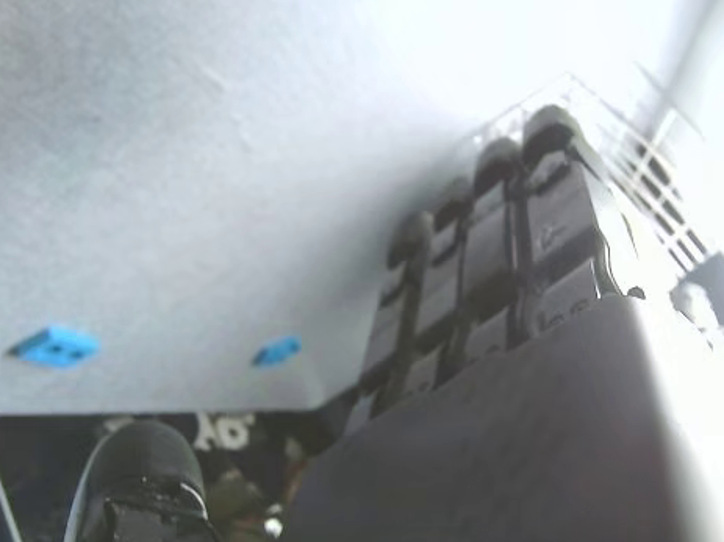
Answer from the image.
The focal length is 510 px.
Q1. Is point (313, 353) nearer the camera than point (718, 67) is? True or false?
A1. False.

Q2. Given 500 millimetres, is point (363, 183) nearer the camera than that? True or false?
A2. True.

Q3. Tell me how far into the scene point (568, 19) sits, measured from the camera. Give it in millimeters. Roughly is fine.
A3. 311 millimetres.

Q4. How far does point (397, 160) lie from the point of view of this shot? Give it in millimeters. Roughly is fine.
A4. 350 millimetres.

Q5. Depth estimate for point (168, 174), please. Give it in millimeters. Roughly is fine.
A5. 260 millimetres.

